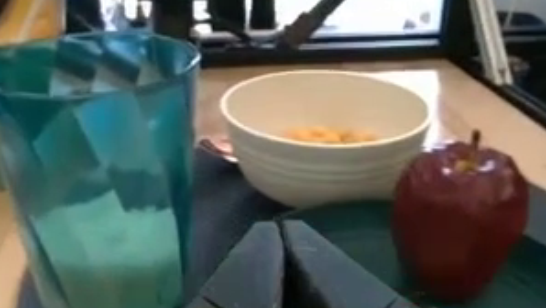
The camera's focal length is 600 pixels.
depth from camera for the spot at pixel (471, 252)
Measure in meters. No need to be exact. Around 0.31 m
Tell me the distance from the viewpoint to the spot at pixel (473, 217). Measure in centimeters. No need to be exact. Around 31 cm
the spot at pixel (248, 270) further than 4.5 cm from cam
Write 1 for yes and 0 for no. 1
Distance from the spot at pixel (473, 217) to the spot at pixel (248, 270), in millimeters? Around 246 mm
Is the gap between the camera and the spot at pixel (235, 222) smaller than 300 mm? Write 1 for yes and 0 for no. 0
